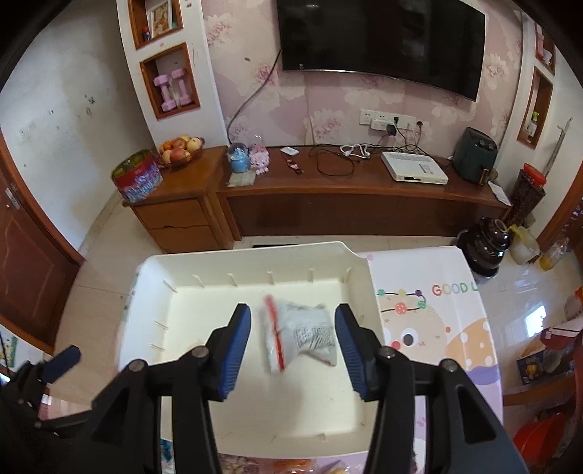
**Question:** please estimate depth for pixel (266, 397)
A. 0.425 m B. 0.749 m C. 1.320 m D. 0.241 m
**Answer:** D.

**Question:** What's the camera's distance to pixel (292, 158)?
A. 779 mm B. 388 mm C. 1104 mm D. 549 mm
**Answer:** C.

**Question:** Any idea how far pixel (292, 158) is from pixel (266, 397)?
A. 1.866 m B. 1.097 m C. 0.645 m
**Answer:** B.

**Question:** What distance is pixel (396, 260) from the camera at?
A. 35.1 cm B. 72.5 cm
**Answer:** A.

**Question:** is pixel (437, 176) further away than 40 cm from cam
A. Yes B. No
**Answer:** A.

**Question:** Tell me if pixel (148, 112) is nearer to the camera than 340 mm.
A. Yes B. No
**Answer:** B.

